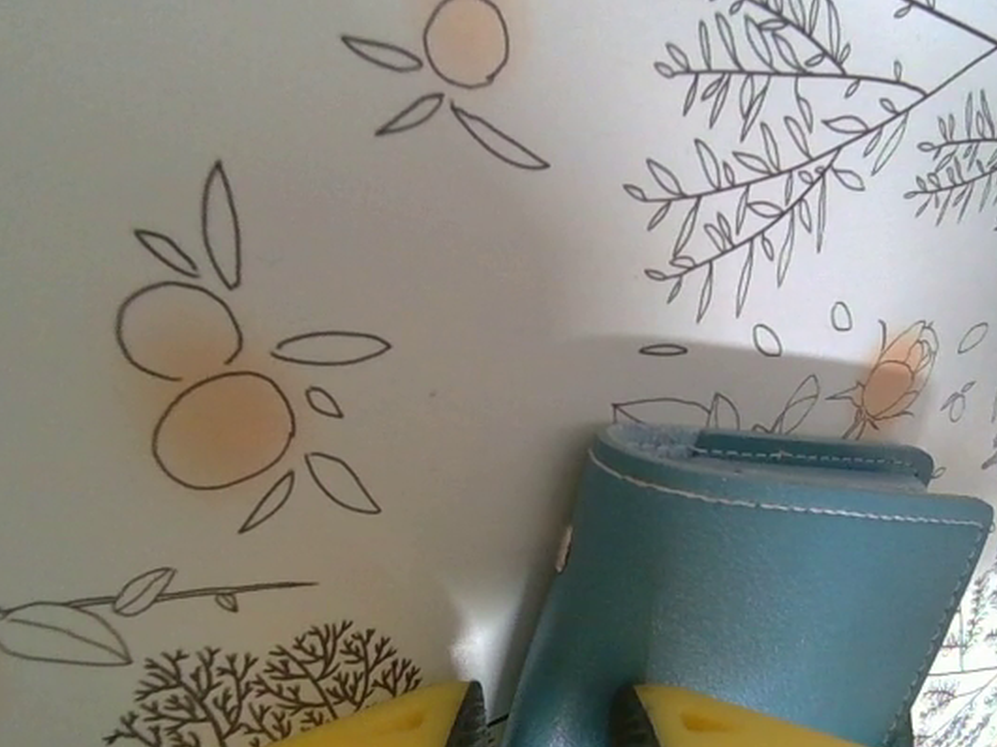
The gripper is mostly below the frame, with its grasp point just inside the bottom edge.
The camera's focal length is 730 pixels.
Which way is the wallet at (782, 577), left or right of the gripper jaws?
right
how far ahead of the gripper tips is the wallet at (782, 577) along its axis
7 mm
